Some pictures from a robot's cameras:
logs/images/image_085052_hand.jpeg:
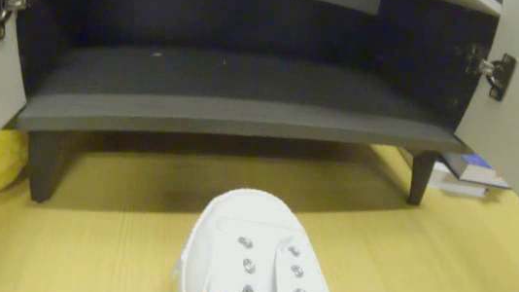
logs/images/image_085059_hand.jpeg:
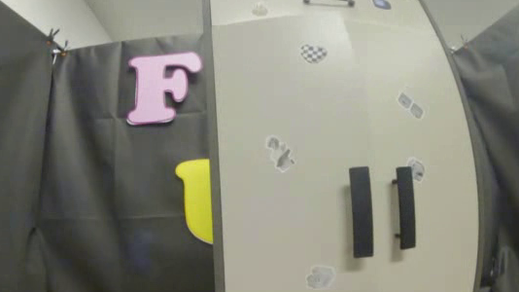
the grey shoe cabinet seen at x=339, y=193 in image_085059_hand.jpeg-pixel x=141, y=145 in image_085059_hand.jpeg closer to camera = grey shoe cabinet seen at x=339, y=193 in image_085059_hand.jpeg
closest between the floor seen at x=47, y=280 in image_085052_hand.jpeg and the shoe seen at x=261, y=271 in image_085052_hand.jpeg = shoe
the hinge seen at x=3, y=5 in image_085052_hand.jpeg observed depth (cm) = 13
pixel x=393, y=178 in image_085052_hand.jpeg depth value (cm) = 38
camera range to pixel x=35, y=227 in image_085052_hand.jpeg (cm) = 21
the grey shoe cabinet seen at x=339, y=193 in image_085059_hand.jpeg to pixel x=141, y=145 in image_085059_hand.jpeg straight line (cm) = 35
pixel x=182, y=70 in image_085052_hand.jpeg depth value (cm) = 30
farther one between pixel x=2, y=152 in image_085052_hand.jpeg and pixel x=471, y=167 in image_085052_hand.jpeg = pixel x=471, y=167 in image_085052_hand.jpeg
